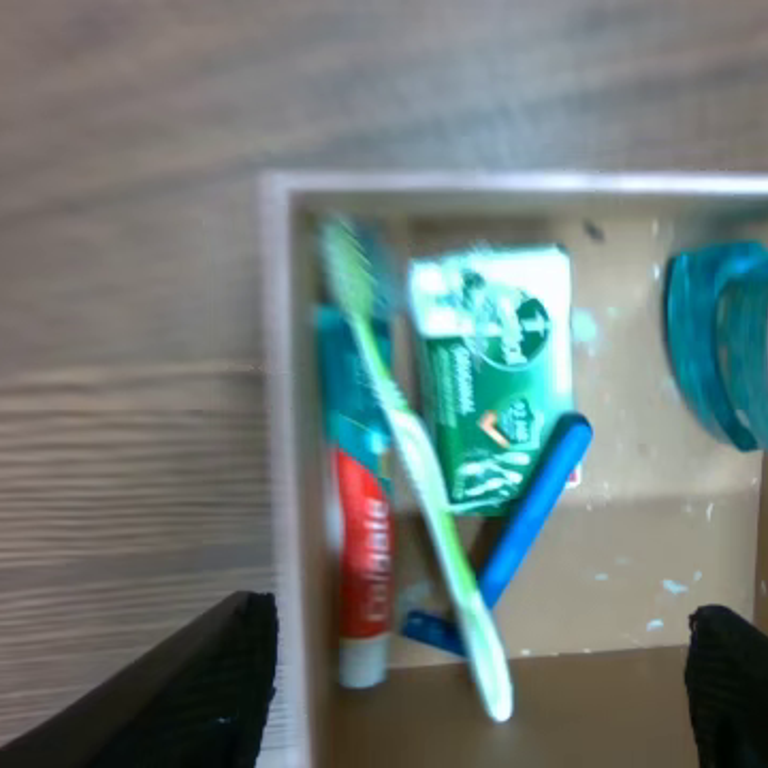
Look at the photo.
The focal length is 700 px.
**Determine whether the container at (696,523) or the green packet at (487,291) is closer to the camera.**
green packet

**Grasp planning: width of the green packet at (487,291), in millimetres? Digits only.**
50

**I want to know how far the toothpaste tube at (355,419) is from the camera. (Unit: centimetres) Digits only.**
22.9

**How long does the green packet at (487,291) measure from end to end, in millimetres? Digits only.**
90

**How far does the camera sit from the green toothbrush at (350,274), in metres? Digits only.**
0.220

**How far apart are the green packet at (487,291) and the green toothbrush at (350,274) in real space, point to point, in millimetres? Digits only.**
44

